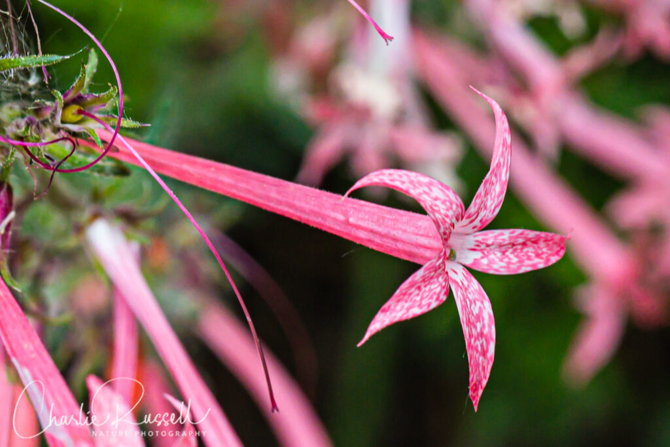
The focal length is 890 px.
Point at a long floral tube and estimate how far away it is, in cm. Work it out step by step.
Location: (300, 203)
Edges: (102, 136), (440, 246)
Size in pixels = sqrt((440 - 102)^2 + (246 - 136)^2) = 355 px
True size ≈ 2.9 cm
Depth = focal length * true size / size in pixels = 890 * 2.9 / 355 = 7.3 cm
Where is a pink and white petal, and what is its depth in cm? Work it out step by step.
Location: (474, 328)
Edges: (464, 267), (476, 409)
Size in pixels = sqrt((476 - 464)^2 + (409 - 267)^2) = 143 px
True size ≈ 1.1 cm
Depth = focal length * true size / size in pixels = 890 * 1.1 / 143 = 6.8 cm
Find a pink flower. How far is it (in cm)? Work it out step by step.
Location: (465, 254)
Edges: (476, 90), (476, 410)
Size in pixels = 410 - 90 = 320 px
True size ≈ 2.5 cm
Depth = focal length * true size / size in pixels = 890 * 2.5 / 320 = 7.0 cm
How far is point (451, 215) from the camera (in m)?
0.071
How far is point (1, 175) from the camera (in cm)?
7.3
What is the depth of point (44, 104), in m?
0.073
